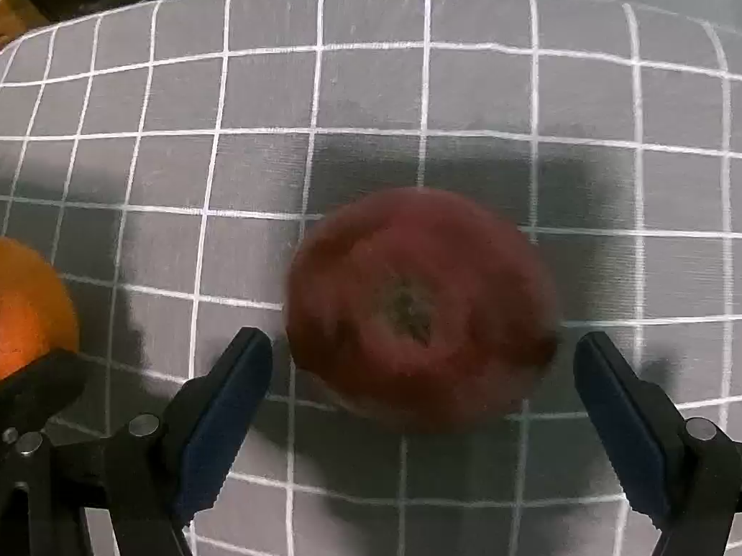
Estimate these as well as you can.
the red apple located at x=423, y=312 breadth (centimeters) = 6
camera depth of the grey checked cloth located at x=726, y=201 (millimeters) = 144
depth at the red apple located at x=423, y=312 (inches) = 4
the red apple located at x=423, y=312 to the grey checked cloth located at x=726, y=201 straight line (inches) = 5
